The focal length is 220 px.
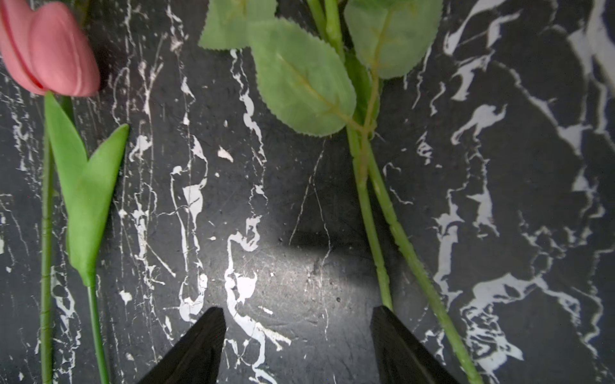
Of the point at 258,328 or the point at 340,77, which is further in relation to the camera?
the point at 258,328

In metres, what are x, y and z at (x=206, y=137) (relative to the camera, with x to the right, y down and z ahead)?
(-0.055, -0.032, 0.130)

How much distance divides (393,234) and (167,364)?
106 mm

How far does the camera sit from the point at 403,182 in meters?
0.108

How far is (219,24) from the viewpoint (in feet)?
0.373

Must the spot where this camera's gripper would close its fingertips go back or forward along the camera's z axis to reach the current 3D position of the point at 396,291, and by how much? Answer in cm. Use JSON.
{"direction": "forward", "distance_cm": 2.2}

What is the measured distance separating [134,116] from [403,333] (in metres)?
0.182

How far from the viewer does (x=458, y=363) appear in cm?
6.1

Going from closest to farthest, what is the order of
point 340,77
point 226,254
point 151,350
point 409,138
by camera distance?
1. point 340,77
2. point 409,138
3. point 226,254
4. point 151,350

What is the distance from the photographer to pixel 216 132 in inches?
5.03

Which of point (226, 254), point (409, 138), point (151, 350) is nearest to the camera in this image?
point (409, 138)

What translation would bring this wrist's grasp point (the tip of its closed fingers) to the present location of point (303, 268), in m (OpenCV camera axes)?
(-0.002, -0.010, 0.033)

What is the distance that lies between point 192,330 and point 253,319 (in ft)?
0.214

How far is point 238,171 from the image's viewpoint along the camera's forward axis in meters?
0.128

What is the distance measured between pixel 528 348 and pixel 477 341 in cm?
2.1

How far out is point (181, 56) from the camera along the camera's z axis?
12.6cm

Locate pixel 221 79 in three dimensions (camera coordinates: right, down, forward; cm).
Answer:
(-4.4, -6.1, 12.2)

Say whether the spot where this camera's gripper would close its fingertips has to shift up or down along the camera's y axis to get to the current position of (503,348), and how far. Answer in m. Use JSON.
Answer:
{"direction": "down", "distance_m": 0.022}

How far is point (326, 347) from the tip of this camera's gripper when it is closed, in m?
0.053

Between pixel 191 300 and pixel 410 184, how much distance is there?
6.15 inches

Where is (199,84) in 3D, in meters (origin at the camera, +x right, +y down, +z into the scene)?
(-0.058, -0.060, 0.126)

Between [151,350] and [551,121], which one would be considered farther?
[151,350]

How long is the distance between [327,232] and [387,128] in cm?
6.0

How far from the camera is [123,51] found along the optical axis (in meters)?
0.135

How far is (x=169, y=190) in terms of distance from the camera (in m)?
0.142

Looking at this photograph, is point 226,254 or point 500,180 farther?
point 226,254

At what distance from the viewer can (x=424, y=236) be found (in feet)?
0.358
